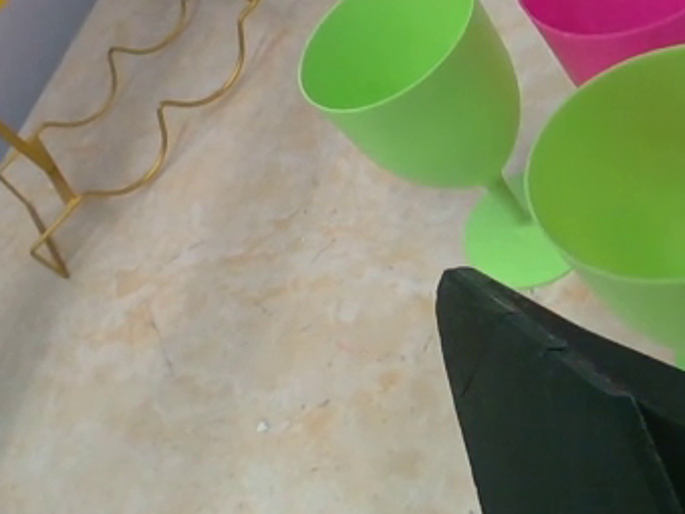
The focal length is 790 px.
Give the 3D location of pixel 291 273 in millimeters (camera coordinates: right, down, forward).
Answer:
(-35, 10, 529)

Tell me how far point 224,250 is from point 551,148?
345mm

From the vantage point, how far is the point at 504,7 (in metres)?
0.55

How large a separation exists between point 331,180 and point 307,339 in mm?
120

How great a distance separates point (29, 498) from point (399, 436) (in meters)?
0.29

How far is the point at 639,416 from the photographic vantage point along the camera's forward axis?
8.9cm

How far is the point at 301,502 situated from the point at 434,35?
0.837ft

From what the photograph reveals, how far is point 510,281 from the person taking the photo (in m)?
0.44

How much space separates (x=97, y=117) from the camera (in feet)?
2.56

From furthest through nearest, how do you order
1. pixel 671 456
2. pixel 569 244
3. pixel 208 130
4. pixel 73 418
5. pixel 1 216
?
pixel 1 216
pixel 208 130
pixel 73 418
pixel 569 244
pixel 671 456

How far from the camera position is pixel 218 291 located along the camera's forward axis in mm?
558

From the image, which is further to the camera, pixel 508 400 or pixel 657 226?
pixel 657 226

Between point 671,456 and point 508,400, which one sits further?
point 508,400

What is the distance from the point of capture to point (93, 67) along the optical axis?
845mm

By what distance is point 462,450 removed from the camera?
410 millimetres

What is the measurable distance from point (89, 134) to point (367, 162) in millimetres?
362

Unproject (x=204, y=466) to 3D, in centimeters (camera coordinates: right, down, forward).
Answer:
(-8.5, 12.7, 48.8)

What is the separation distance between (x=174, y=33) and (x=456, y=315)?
70.3 cm

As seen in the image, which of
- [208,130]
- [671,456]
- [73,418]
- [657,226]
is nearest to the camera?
[671,456]

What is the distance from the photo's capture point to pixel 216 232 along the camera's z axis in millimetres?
589

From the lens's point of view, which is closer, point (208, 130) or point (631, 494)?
point (631, 494)

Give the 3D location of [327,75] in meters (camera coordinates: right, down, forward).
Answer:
(-0.007, -0.084, 0.364)

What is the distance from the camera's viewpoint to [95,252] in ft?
2.17
